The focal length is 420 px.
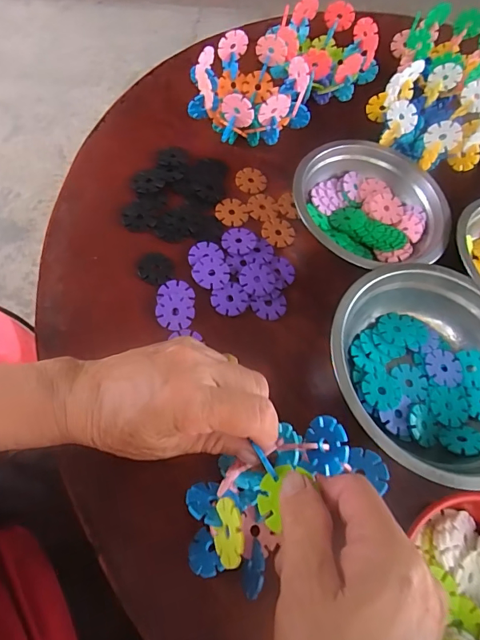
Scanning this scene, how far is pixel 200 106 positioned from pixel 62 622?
0.421m

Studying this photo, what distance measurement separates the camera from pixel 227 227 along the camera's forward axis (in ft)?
1.288

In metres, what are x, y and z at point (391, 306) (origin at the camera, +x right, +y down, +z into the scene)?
(0.131, -0.014, 0.374)

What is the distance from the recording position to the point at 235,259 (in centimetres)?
37.9

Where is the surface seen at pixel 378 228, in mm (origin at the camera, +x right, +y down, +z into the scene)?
(132, -90, 403)

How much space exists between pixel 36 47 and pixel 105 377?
134.8 cm

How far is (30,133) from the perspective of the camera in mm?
1005

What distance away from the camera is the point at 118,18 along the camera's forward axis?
3.961ft

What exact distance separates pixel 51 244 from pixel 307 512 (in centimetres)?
29.8

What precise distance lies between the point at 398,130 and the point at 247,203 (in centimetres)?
16.4

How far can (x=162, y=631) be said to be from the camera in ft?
0.899

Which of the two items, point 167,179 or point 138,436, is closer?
point 138,436

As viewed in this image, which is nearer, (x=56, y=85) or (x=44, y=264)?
(x=44, y=264)

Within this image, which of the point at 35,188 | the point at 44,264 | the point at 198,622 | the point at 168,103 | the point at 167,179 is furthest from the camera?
the point at 35,188

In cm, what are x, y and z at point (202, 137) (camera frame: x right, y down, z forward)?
(-4.0, -19.3, 42.0)

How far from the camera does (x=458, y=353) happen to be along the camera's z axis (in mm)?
379

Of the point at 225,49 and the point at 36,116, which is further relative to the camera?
the point at 36,116

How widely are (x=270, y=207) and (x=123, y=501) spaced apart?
0.287 metres

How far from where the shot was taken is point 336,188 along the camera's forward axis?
1.372ft

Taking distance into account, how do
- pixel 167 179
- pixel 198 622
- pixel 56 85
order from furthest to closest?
pixel 56 85, pixel 167 179, pixel 198 622

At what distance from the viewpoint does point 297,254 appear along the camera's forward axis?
0.397 meters

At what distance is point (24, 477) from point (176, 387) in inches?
8.38

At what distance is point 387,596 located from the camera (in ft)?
0.557
